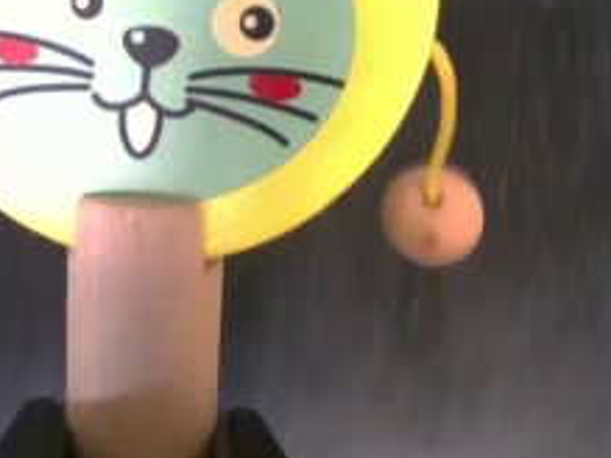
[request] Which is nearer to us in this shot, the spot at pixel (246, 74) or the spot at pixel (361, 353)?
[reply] the spot at pixel (246, 74)
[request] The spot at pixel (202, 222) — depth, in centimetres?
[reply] about 8.3 centimetres
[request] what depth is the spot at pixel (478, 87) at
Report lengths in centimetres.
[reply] about 25.8 centimetres
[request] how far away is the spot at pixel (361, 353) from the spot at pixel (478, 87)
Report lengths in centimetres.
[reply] about 7.9 centimetres
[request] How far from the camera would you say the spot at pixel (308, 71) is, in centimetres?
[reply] about 8.0 centimetres
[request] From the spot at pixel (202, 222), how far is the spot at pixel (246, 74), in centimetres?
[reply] about 1.4 centimetres
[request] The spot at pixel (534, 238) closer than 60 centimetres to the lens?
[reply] yes
